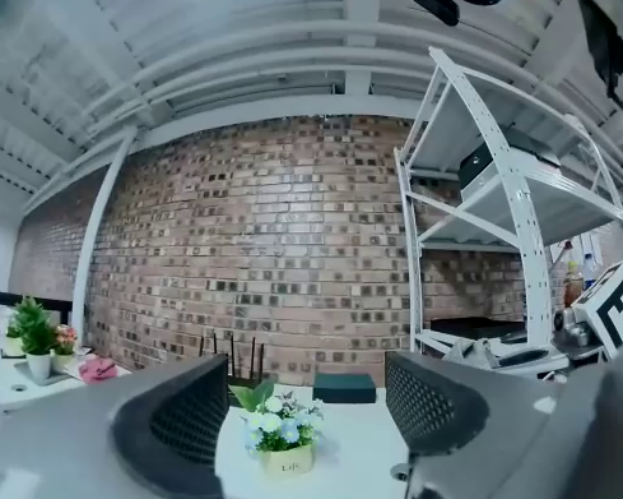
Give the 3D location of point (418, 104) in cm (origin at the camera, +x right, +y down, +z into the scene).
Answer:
(80.7, -112.1, 117.6)

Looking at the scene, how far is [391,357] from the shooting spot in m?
0.08

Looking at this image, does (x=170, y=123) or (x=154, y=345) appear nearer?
(x=154, y=345)

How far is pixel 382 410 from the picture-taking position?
529 mm

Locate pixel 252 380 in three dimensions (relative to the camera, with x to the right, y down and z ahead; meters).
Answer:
(-0.243, 0.539, 0.673)

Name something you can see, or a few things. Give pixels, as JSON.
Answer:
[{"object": "flower pot", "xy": [283, 431]}]

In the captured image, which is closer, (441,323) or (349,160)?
(441,323)

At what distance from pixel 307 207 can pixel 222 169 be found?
24.82 inches

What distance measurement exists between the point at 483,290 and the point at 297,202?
1.09 metres

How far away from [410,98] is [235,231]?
5.250 feet

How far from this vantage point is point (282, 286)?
0.88 m

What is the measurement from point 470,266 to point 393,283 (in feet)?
1.49

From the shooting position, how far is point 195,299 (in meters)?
0.90

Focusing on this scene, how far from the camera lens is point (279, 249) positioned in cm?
93.7

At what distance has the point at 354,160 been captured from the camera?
1.06 m

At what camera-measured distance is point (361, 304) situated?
833mm

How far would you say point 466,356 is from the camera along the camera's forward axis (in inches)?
5.51

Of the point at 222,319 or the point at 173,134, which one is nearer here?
the point at 222,319
